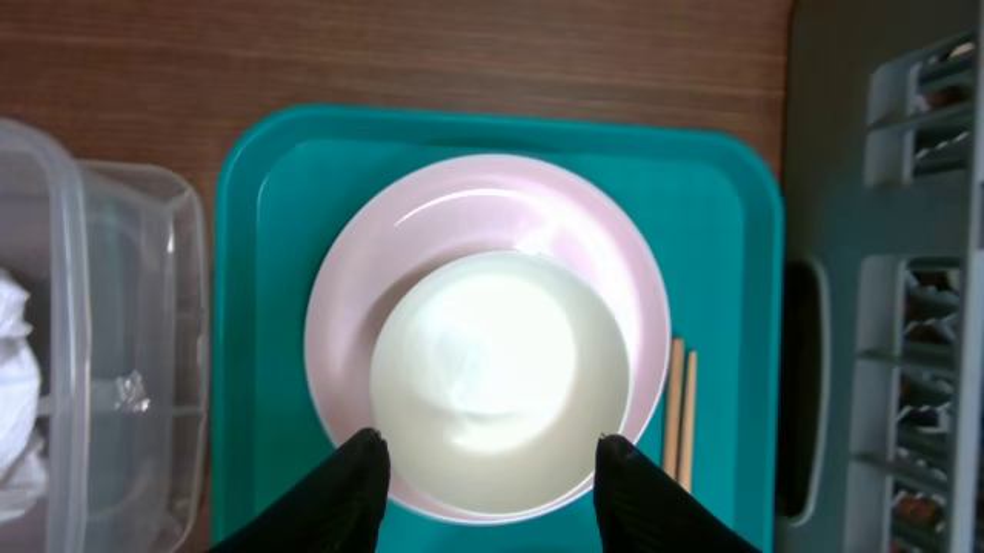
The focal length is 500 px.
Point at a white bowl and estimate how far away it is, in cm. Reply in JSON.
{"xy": [500, 378], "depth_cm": 26.8}
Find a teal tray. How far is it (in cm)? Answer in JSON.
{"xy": [323, 154], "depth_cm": 25.5}
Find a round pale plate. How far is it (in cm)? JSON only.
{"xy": [480, 205], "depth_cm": 25.9}
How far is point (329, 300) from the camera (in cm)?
24.3
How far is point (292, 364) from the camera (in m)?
0.254
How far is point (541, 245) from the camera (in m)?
0.268
